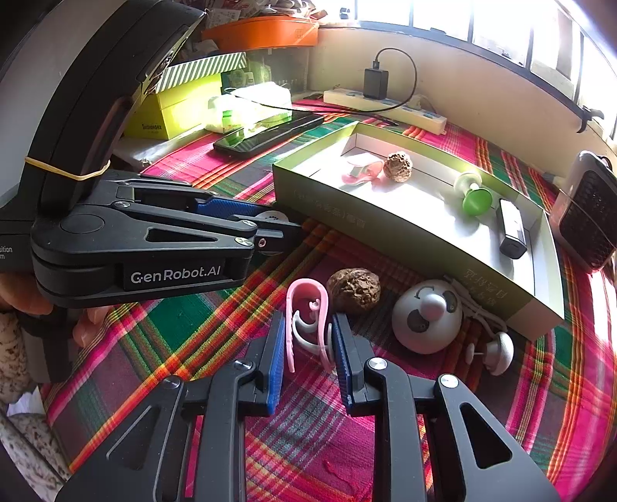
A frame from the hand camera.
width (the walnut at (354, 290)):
28 millimetres
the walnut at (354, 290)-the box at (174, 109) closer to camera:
The walnut
